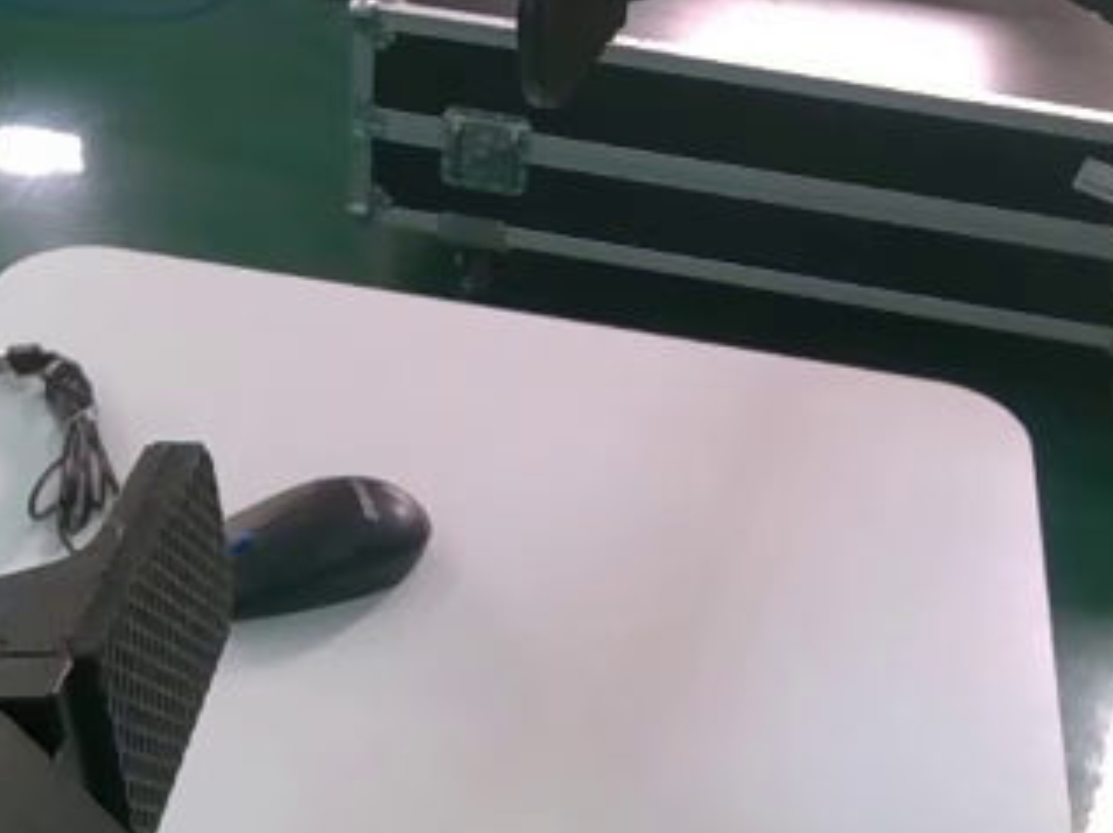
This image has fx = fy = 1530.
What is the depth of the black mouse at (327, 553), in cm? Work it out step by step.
Real size ≈ 5.2 cm
Edges: (312, 486), (337, 598)
Size in pixels = √((337 - 312)² + (598 - 486)²) = 115 px
Distance = focal length × real size / size in pixels = 1530 × 5.2 / 115 = 69.2 cm
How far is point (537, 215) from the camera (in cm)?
209.4
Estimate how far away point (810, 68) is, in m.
1.950
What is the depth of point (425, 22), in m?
1.892
